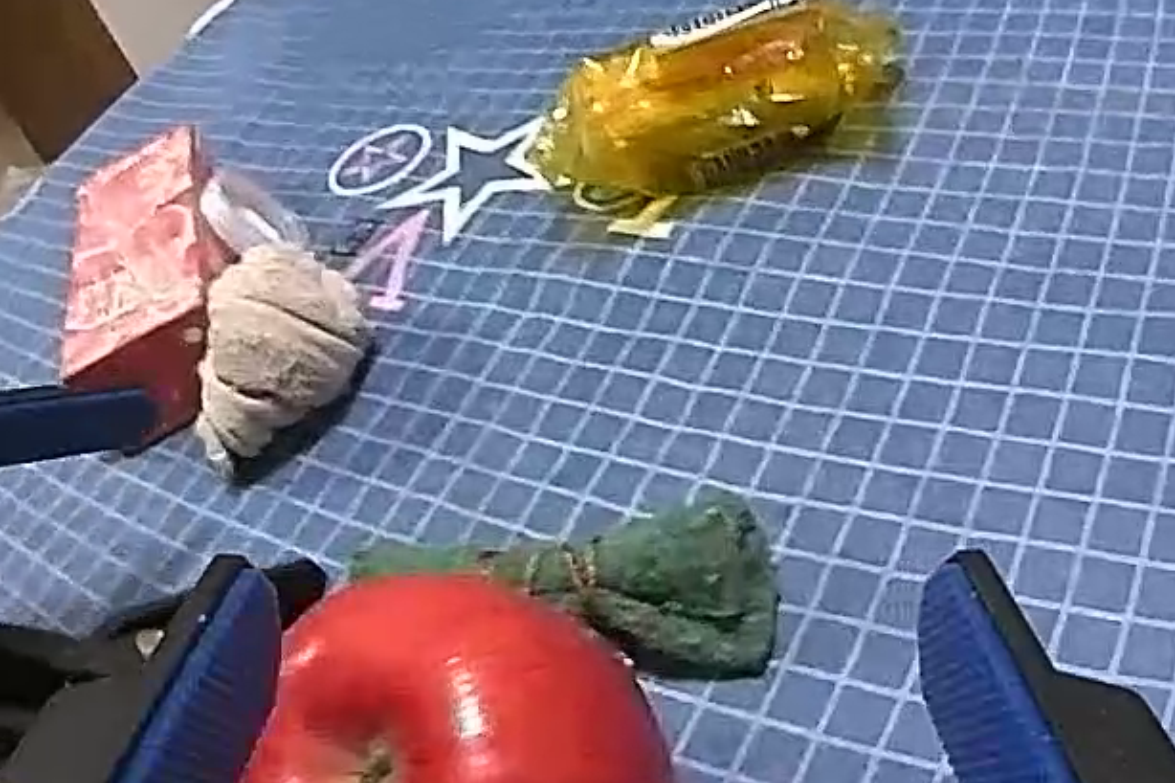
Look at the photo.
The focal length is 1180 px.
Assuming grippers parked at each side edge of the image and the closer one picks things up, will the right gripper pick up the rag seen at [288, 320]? no
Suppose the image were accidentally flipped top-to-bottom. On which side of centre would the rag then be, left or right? left
